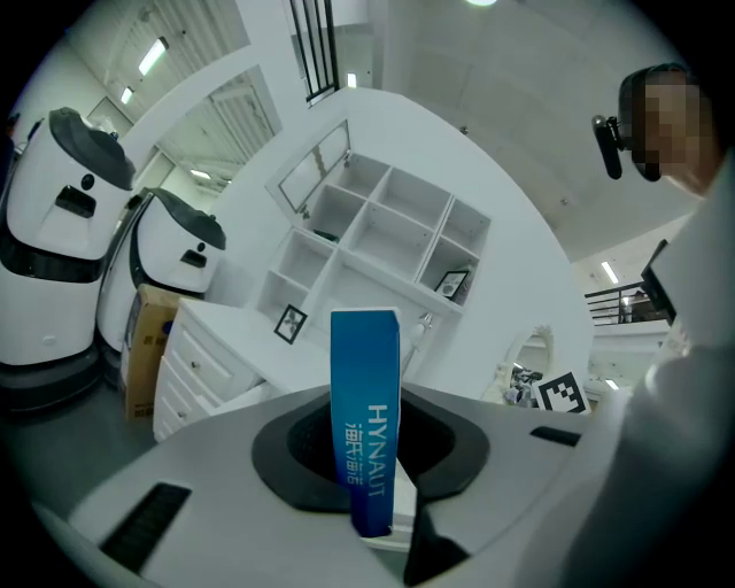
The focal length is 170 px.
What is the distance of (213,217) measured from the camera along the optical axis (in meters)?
0.737

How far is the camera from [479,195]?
1.170 meters

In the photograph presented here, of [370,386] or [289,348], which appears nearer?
[370,386]

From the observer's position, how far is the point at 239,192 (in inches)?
47.01

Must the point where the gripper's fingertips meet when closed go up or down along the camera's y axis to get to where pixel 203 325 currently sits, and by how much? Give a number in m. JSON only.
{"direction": "down", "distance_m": 0.037}

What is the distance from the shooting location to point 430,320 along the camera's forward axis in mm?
738

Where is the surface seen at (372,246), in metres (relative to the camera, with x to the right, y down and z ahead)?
(0.049, -0.313, 1.070)

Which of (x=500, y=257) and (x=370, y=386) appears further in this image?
(x=500, y=257)

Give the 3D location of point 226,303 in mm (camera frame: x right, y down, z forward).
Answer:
(-972, 56, 1035)

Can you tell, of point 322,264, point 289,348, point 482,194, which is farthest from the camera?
point 482,194

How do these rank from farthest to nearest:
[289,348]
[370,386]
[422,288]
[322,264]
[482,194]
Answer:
[482,194] > [322,264] > [422,288] > [289,348] > [370,386]

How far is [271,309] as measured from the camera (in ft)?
3.179

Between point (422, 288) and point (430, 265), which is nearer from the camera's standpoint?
point (422, 288)

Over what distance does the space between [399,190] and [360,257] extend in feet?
2.053

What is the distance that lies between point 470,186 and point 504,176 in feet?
1.863

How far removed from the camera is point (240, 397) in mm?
315

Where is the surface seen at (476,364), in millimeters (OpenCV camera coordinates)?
(712, 442, 960)

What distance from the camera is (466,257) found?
2.786ft

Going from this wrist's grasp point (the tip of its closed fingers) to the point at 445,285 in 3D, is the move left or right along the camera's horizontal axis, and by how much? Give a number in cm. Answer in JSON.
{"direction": "right", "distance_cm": 42.0}

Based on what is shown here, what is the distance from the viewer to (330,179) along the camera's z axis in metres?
0.890

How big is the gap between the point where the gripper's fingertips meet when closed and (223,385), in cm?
53.4

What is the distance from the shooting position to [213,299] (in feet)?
3.383

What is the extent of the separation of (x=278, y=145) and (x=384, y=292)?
5.870 ft

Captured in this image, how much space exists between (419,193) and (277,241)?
1.010m

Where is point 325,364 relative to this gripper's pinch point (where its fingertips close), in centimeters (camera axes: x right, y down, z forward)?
(-17.9, 24.7, 60.8)

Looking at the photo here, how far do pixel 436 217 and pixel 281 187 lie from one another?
0.961m

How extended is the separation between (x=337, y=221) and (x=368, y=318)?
1.111m
